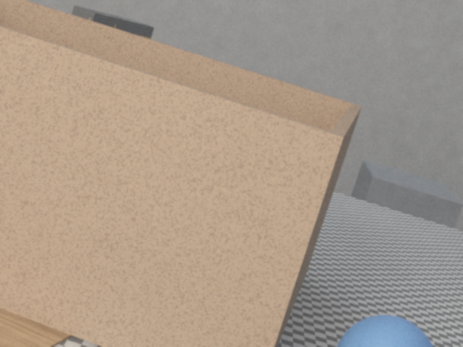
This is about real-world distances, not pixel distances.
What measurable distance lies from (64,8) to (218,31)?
2.598ft

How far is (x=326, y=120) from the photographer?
2.476ft

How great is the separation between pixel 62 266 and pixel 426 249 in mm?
664

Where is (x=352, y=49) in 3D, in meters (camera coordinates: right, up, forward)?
(0.660, 0.676, 4.479)

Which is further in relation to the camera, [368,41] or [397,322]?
[368,41]

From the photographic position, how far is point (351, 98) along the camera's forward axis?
14.948 feet

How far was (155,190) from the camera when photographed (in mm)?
489

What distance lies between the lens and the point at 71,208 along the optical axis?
501mm

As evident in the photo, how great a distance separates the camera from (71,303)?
51.0 cm

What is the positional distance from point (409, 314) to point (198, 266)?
345 mm

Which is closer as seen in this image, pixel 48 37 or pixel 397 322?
pixel 397 322

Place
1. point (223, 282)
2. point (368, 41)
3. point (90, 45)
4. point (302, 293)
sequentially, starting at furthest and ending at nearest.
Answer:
point (368, 41) > point (90, 45) > point (302, 293) > point (223, 282)

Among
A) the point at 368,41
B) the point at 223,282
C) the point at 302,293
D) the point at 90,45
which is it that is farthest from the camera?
the point at 368,41

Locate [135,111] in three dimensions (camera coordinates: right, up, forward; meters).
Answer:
(-0.057, 0.036, 0.485)

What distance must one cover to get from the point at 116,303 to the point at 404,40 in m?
4.254

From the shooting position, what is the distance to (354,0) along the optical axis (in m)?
4.405

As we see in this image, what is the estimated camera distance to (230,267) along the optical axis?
48.7 centimetres

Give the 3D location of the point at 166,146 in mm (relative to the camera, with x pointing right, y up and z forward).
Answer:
(-39, 16, 484)

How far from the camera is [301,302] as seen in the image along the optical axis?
0.711 meters

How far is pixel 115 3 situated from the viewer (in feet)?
13.330

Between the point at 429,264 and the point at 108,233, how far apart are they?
586 millimetres

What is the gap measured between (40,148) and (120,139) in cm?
5.2
